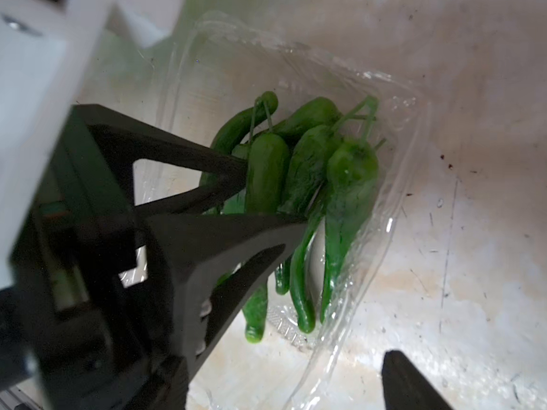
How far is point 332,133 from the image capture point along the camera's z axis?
158mm

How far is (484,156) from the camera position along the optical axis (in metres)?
0.144

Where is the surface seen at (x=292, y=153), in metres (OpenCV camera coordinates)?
(0.010, -0.025, 0.165)

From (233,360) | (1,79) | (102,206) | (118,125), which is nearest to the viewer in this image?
(1,79)

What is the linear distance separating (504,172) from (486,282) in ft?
0.157

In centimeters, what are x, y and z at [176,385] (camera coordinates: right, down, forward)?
(-2.7, 4.7, 9.0)

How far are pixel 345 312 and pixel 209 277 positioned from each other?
0.111 metres

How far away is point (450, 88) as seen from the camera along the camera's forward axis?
15.0cm

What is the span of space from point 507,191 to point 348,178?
72mm

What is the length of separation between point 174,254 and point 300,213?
0.279 feet

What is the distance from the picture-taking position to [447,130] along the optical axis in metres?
0.152

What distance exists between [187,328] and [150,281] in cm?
1.8

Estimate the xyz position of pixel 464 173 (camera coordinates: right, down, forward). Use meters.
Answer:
(0.090, -0.014, 0.149)

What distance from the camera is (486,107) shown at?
0.142 metres

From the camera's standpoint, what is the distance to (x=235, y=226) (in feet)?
0.380

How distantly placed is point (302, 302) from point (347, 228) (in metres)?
0.056

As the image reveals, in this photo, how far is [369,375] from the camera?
18.0cm

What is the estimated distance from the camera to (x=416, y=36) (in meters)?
0.157

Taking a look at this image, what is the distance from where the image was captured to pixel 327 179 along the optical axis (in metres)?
0.152

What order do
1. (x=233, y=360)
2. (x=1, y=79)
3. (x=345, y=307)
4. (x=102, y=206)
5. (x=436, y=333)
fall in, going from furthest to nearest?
(x=233, y=360), (x=345, y=307), (x=436, y=333), (x=102, y=206), (x=1, y=79)

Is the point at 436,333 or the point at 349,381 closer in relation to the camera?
the point at 436,333

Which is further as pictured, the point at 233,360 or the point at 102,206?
the point at 233,360

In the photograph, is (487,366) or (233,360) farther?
(233,360)
